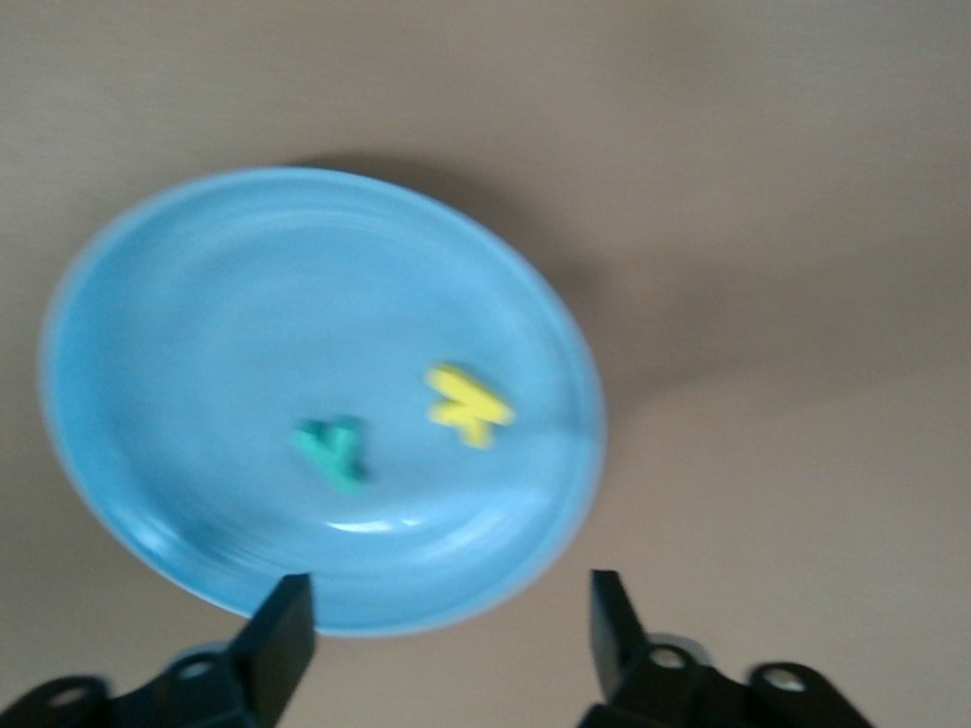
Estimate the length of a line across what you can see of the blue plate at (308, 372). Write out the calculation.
Physical size ≈ 19.6 cm
Opposite edges: (44, 336), (599, 462)
Size in pixels = √((599 − 44)² + (462 − 336)²) = 569 px
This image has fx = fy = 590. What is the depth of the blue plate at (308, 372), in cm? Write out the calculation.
Distance = focal length × physical size / size in pixels = 590 × 19.6 / 569 = 20.3 cm
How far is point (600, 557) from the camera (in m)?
0.272
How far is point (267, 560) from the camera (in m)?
0.258
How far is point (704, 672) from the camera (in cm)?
10.6
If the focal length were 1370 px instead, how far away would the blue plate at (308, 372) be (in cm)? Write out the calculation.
Distance = focal length × physical size / size in pixels = 1370 × 19.6 / 569 = 47.2 cm
